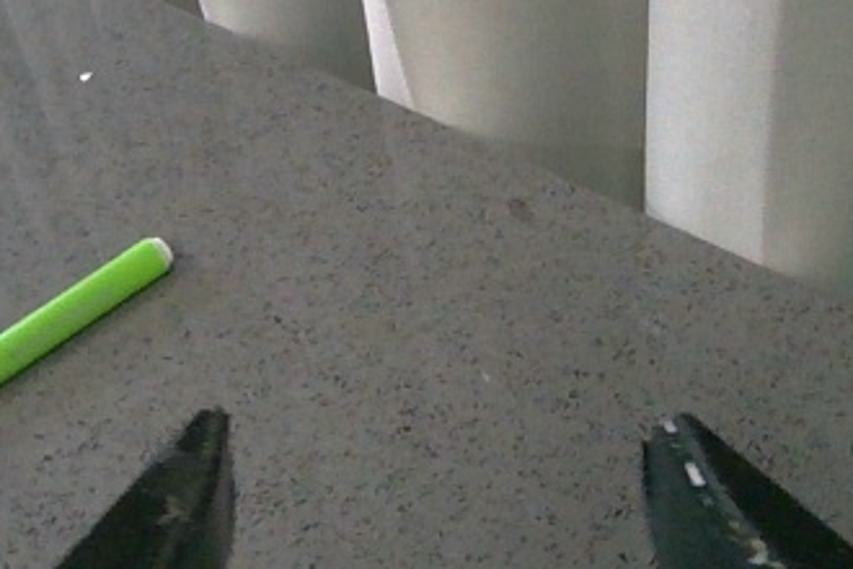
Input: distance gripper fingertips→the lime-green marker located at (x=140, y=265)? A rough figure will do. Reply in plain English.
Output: Distance is 31 cm.
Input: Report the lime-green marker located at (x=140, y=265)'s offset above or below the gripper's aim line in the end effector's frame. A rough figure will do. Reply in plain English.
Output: Move the gripper 15 cm down.
